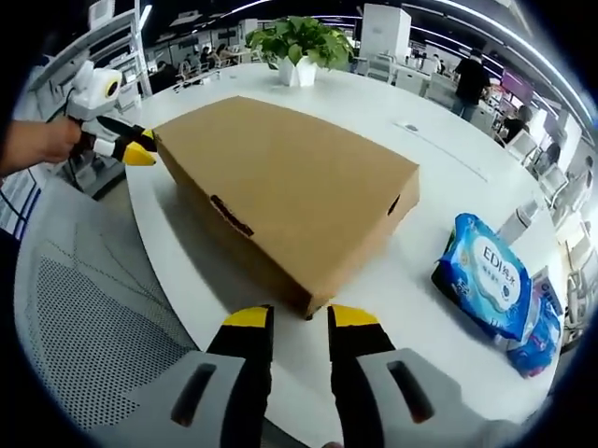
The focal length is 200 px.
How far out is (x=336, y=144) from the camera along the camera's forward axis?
0.532 feet

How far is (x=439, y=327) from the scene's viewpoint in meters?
0.143

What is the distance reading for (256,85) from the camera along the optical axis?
2.143 ft

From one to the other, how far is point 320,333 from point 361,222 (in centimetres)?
10.8

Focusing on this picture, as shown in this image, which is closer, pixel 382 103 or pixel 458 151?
pixel 458 151

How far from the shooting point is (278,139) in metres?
0.167

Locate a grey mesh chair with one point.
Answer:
(103, 308)

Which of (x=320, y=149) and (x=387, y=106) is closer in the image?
(x=320, y=149)

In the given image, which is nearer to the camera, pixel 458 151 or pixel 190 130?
pixel 190 130

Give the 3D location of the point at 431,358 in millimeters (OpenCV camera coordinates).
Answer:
(129, 135, 123)

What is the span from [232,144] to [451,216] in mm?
309

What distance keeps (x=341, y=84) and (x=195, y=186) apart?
2.668 ft

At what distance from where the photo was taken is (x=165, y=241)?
206 millimetres

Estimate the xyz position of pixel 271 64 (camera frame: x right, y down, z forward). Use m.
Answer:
(-0.118, -0.653, 0.627)

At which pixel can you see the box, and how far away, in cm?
[279,183], 12.8 cm

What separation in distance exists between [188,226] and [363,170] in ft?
0.692

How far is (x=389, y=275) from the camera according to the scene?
0.602 ft

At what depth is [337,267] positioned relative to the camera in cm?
9.1

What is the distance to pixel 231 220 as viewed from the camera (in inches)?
4.32
